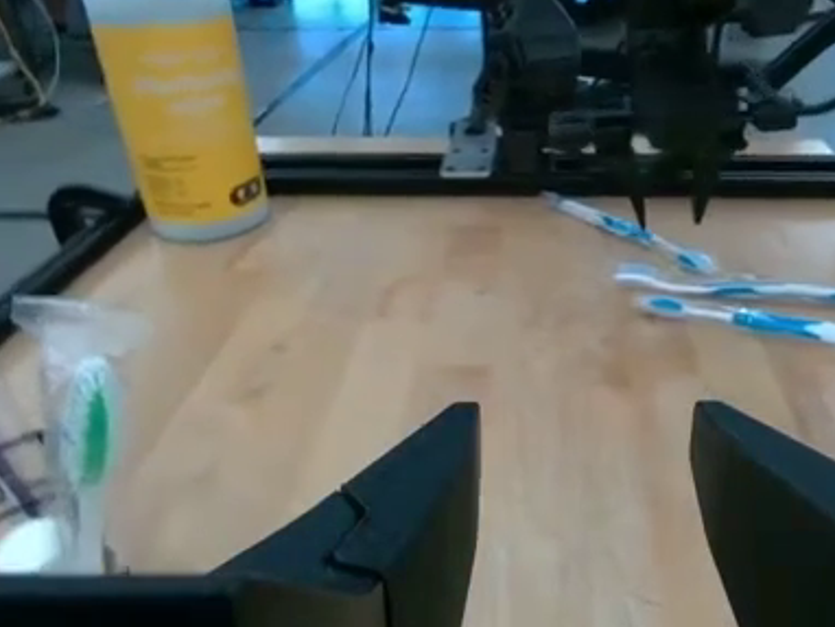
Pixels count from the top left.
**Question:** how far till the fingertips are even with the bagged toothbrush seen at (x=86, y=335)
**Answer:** 54 mm

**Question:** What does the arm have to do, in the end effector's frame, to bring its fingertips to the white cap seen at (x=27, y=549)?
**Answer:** left by 165 mm, down by 93 mm, forward by 84 mm

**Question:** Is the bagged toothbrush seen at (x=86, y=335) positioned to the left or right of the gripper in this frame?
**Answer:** left

